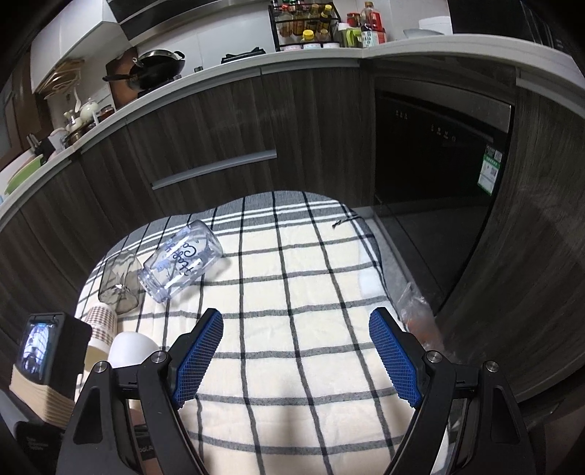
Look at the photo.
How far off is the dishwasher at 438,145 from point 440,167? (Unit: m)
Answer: 0.055 m
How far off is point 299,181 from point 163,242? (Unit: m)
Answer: 0.678 m
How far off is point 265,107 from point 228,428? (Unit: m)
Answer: 0.899 m
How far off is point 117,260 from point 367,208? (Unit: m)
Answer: 1.035 m
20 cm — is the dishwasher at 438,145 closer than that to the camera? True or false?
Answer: false
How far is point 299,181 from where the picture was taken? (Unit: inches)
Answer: 37.2 in
